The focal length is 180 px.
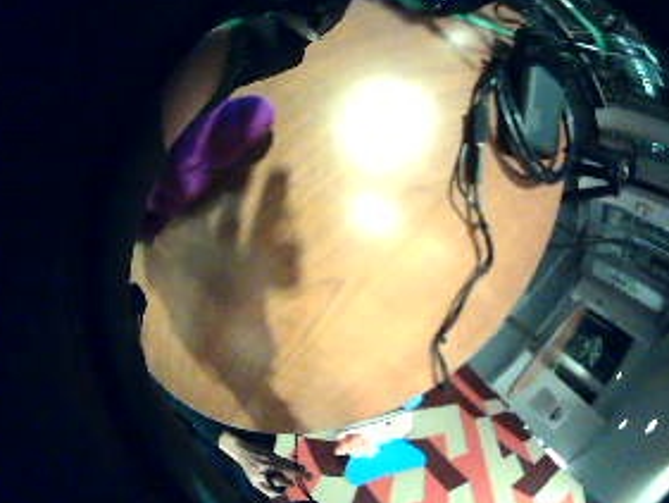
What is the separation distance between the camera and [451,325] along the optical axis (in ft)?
0.521

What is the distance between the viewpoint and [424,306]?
152mm

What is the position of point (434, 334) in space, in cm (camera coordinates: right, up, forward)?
(10.8, -9.6, 16.9)

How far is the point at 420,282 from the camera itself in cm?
14.3

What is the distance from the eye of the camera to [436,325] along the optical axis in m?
0.163

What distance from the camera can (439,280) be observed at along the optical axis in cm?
14.3

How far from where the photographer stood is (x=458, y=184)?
4.50 inches

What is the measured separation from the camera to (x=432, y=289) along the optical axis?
5.75 inches

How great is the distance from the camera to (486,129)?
0.277 ft

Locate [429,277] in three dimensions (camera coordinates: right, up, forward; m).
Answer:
(0.082, -0.023, 0.142)

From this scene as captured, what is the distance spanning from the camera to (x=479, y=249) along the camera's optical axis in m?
0.134
